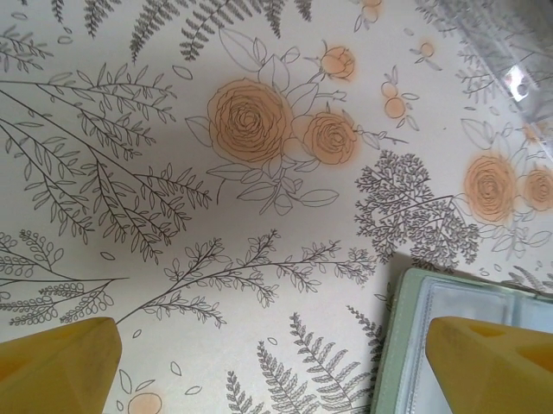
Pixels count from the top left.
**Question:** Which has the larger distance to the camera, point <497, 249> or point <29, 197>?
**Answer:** Point <497, 249>

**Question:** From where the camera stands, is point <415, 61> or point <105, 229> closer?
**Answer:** Point <105, 229>

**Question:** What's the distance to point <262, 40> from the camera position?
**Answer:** 15.9 cm

